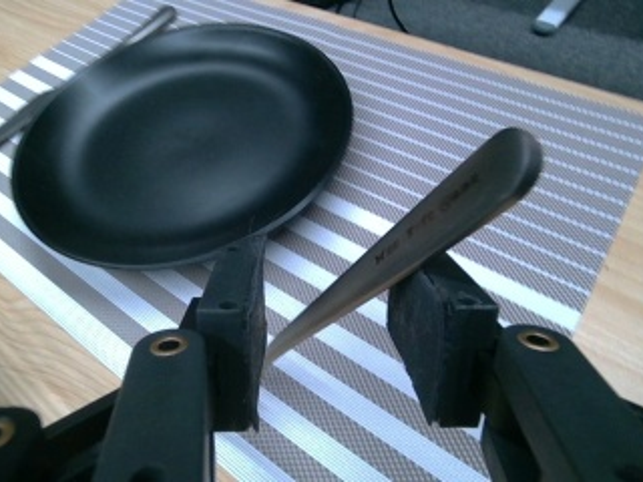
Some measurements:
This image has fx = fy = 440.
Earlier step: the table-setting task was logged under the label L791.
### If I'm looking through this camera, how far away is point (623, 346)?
205 mm

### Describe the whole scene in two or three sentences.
A round black plate sits on a grey and white striped placemat, with a metal utensil lying partly hidden at its left side. In the foreground, a metal utensil handle stands at a slant between two black gripper fingers. Light wood shows around the placemat, and a dark grey floor is visible in the background.

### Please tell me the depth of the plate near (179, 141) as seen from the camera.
282 mm

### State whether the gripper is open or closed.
The gripper is open, with a gap between its fingers.

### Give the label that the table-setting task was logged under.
The task was logged under the label L791.

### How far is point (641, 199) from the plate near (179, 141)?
273 mm

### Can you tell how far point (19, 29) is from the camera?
394 mm

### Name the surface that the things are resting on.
A striped placemat on a wooden table.

